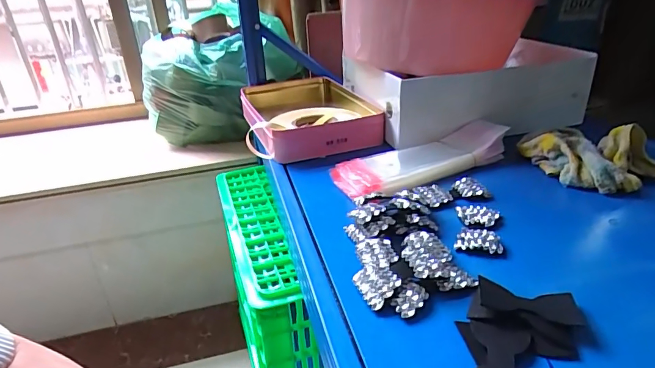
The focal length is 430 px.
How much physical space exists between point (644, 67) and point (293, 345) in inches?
60.47

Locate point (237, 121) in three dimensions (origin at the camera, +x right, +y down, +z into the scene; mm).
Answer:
(-225, -156, 1064)

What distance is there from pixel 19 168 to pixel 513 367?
147.3 centimetres

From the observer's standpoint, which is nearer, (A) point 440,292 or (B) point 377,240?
(A) point 440,292

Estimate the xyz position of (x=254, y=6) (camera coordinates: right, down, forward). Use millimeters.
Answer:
(-138, -335, 800)

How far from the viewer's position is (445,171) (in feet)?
2.058

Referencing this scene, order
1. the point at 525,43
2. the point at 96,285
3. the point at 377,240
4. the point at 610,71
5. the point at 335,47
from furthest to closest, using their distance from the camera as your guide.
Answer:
the point at 610,71 > the point at 96,285 > the point at 335,47 > the point at 525,43 > the point at 377,240

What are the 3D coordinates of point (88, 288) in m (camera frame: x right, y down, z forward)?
(-0.667, 0.292, 1.172)

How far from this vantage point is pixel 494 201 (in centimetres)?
56.0

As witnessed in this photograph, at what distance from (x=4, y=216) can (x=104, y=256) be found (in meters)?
0.256

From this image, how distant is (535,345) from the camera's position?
356 millimetres

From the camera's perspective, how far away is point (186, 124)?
1.071 meters

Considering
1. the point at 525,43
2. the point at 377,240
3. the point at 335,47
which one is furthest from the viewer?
the point at 335,47

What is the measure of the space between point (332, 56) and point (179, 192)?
0.523 m

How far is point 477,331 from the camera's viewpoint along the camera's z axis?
0.368 meters

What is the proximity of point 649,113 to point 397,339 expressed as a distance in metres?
1.704

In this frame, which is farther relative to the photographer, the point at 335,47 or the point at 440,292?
the point at 335,47

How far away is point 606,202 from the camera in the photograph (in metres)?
0.561

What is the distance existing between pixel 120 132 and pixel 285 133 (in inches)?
32.08

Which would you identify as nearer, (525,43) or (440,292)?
(440,292)

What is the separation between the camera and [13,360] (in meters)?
0.261

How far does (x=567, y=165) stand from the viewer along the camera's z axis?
0.595 metres

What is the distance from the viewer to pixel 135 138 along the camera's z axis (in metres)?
1.254
